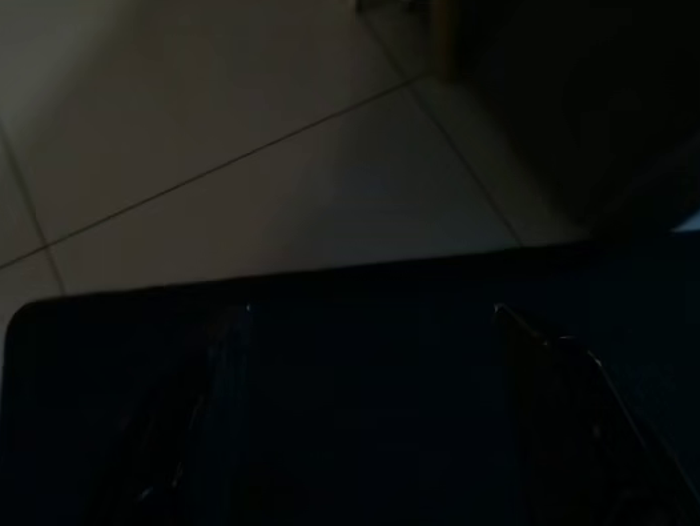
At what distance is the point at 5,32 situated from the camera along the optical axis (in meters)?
0.892

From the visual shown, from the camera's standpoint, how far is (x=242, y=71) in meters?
0.876

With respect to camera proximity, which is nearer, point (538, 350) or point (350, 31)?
point (538, 350)

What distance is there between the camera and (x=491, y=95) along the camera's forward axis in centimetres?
85.4

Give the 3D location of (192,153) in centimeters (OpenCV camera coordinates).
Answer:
(-24.9, -17.3, 83.5)

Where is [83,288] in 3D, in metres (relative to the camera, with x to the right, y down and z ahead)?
(-0.393, 0.037, 0.772)

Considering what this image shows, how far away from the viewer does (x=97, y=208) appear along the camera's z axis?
31.75 inches

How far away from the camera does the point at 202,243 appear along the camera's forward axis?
0.795m

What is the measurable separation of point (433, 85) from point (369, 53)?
0.121 metres

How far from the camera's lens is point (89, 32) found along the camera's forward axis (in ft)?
2.924

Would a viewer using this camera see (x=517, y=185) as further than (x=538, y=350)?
Yes

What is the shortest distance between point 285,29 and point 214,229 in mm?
373

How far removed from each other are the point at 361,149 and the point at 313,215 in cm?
13.3

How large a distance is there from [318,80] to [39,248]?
510mm

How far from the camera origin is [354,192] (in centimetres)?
82.5

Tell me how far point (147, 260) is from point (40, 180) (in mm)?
228

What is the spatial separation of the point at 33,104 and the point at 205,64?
0.290 metres

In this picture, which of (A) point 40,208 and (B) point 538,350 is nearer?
(B) point 538,350

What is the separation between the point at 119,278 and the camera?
77.5cm

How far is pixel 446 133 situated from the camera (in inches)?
33.59

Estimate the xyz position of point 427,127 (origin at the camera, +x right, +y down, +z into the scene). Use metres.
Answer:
(0.126, -0.218, 0.856)
